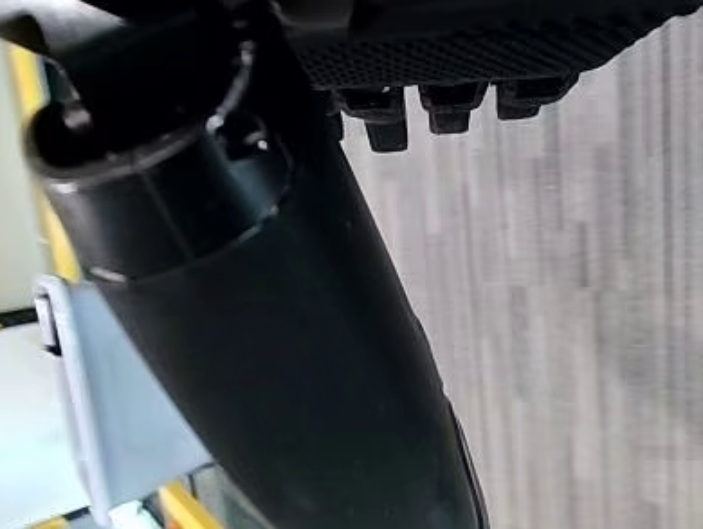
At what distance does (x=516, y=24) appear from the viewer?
6.9 cm

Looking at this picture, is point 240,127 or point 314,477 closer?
point 240,127

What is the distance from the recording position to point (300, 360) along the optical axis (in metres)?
0.077

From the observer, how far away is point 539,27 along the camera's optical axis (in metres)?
0.071

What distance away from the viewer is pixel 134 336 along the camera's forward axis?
0.078 m

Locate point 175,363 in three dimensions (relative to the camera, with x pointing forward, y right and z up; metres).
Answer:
(0.077, -0.024, -0.014)

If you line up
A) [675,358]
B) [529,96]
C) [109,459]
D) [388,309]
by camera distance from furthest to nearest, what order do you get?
[109,459]
[675,358]
[529,96]
[388,309]

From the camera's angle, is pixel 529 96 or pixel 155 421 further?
pixel 155 421

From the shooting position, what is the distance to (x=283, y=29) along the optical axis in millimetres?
68

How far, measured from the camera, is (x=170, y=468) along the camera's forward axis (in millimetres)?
1220

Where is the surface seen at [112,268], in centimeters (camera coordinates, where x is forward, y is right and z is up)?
(7.0, -2.9, 0.0)

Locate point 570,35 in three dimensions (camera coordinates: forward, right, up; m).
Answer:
(0.073, 0.030, 0.032)

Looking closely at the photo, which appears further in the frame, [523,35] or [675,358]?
[675,358]

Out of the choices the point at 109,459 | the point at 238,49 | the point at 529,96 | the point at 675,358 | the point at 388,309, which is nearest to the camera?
the point at 238,49

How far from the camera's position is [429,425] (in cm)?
9.4

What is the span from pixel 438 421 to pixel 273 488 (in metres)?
0.030

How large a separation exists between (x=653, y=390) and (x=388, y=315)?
64.9cm

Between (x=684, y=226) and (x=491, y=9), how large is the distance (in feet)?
1.966

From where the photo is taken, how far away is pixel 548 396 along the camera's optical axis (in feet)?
2.419

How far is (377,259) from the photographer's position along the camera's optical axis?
8.3 cm

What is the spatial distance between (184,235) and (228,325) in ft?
0.046

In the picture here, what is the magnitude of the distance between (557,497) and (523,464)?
0.065 metres
